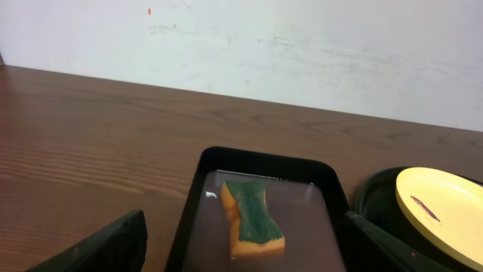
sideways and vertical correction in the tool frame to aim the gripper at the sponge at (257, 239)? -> 1.5cm to the right and 12.9cm down
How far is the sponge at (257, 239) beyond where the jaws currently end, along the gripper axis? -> 10.5cm
